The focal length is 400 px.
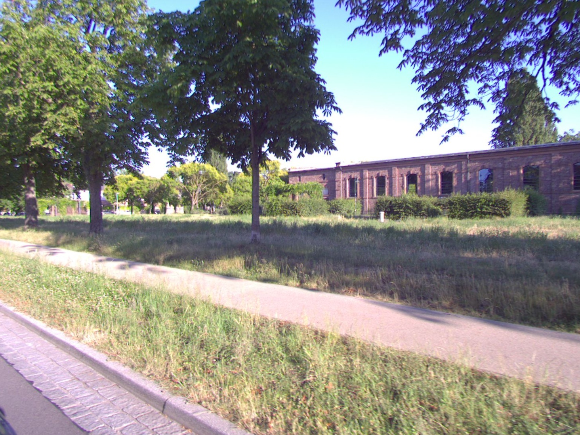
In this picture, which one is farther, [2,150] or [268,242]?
[2,150]

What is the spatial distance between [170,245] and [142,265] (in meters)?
2.86

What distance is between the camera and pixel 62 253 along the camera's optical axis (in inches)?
525

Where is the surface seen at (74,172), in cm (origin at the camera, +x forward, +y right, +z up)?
(2782, -1513, 309)

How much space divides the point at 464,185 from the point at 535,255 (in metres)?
37.3

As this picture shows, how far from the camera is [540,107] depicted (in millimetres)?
9715

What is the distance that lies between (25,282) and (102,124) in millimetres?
8029

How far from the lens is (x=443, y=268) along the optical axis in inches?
286

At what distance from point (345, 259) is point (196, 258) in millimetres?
3864

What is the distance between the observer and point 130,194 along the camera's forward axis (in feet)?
263

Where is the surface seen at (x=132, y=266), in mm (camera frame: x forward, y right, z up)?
(9995, -3963, -1199)

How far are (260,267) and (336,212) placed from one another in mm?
38280

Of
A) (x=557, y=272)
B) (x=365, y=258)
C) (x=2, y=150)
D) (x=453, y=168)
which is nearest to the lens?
(x=557, y=272)

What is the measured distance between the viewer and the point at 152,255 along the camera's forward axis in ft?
37.6

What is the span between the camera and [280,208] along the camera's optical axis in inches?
1669

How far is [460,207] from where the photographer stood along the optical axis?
98.4 feet

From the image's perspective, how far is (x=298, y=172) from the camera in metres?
59.8

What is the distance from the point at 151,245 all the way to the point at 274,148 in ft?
15.4

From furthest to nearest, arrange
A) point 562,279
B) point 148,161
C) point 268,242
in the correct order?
1. point 148,161
2. point 268,242
3. point 562,279

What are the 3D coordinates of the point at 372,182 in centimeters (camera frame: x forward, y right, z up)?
(5140, 1079, 445)

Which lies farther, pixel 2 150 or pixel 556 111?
pixel 2 150

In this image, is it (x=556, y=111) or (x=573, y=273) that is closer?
(x=573, y=273)

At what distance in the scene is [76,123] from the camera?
15.2 metres
